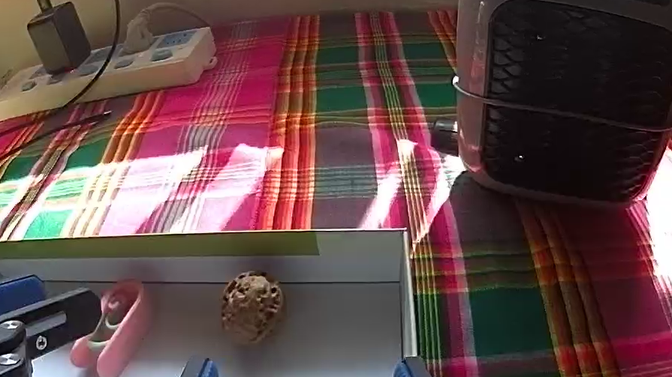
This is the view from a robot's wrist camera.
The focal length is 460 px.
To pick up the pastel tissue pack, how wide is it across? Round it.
This photo doesn't show any pastel tissue pack.
Give a pixel on a walnut, and its distance along the optical axis in inches.
(253, 309), 7 in
